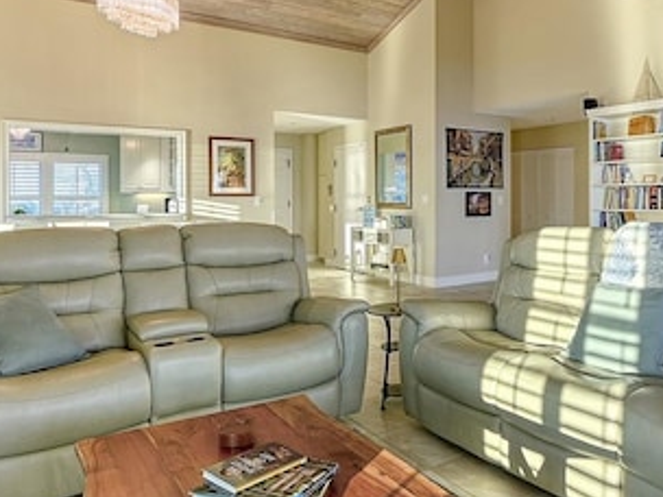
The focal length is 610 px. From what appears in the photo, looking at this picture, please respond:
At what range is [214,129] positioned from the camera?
26.1 ft

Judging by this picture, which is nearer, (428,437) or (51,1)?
(428,437)

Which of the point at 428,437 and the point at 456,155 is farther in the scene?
the point at 456,155

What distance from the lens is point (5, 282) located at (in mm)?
3299

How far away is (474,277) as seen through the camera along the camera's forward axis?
25.4 feet

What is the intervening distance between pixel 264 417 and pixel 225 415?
0.15m

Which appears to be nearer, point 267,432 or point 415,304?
point 267,432

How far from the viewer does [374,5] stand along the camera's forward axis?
7.58 m

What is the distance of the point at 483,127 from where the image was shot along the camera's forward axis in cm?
761

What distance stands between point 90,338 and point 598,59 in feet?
17.2

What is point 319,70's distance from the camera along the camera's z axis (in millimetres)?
8475

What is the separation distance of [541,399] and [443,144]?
539 centimetres

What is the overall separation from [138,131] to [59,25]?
1362 millimetres

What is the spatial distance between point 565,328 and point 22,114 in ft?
20.8

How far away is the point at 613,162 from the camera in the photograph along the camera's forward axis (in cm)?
566

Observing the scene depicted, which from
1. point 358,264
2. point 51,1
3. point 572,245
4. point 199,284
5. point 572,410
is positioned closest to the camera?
point 572,410

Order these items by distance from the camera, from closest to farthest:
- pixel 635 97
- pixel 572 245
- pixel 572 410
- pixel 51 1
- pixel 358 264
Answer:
pixel 572 410 < pixel 572 245 < pixel 635 97 < pixel 51 1 < pixel 358 264

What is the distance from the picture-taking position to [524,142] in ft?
29.4

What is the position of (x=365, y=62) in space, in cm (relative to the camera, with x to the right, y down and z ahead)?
(54, -274, 878)

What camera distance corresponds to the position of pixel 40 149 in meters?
7.53

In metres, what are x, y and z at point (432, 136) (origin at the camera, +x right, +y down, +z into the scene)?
(1.27, -1.38, 7.26)

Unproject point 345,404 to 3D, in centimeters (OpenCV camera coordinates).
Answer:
(10, 81, 332)

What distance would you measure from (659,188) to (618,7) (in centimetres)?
190
